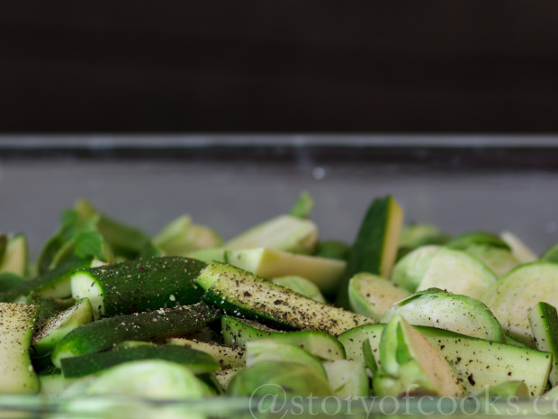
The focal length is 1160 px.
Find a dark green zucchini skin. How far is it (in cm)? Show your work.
Pixel: (134, 329)
Edge pixels: (53, 350), (220, 310)
Apparent size = √((220 - 53)² + (350 - 310)²) = 172 px
Actual size ≈ 4.8 cm
Distance = focal length × actual size / apparent size = 1160 × 4.8 / 172 = 32.4 cm
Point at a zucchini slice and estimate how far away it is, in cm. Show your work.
Pixel: (467, 358)
Edge pixels: (340, 335), (548, 372)
Apparent size = √((548 - 340)² + (372 - 335)²) = 211 px
Actual size ≈ 6.0 cm
Distance = focal length × actual size / apparent size = 1160 × 6.0 / 211 = 33.0 cm
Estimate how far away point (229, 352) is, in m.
0.330
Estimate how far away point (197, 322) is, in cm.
33.9
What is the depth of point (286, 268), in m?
0.421
